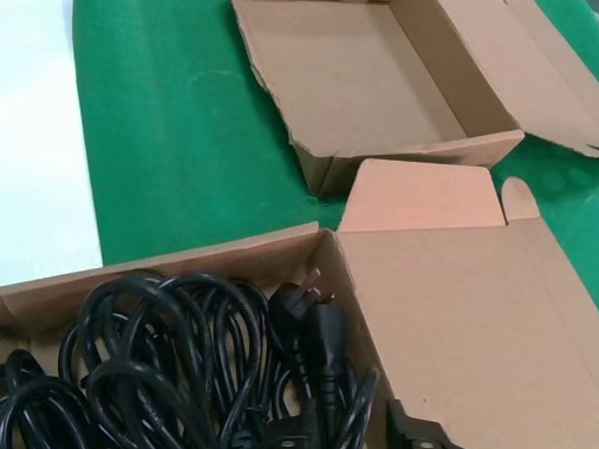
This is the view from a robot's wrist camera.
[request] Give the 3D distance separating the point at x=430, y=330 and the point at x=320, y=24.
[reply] approx. 338 mm
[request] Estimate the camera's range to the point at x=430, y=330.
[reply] approx. 283 mm
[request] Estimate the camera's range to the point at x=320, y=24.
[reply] approx. 478 mm
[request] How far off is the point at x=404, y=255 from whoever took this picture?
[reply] approx. 307 mm
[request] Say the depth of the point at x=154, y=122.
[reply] approx. 369 mm
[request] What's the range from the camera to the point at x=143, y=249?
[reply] approx. 314 mm
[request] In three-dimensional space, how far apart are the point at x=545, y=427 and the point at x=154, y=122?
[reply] approx. 352 mm
